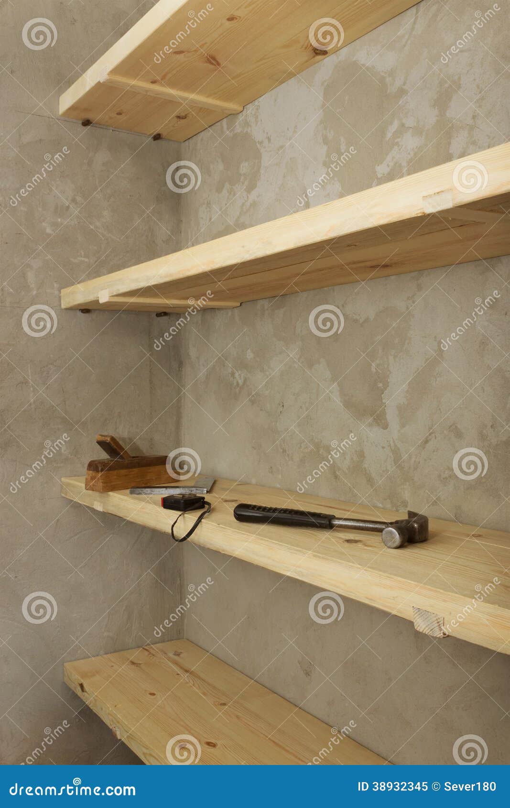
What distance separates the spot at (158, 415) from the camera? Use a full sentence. The camera sees the spot at (158, 415) at a depth of 2.19 meters.
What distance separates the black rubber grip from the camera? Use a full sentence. The camera sees the black rubber grip at a depth of 1.50 meters.
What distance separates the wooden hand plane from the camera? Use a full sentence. The camera sees the wooden hand plane at a depth of 1.93 meters.
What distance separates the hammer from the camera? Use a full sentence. The camera sees the hammer at a depth of 1.46 meters.
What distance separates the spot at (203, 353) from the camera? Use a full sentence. The camera sees the spot at (203, 353) at a depth of 2.13 meters.
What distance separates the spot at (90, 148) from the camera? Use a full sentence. The camera sees the spot at (90, 148) at a depth of 2.09 meters.
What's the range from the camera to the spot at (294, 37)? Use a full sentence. The distance between the lens and the spot at (294, 37) is 1.66 meters.
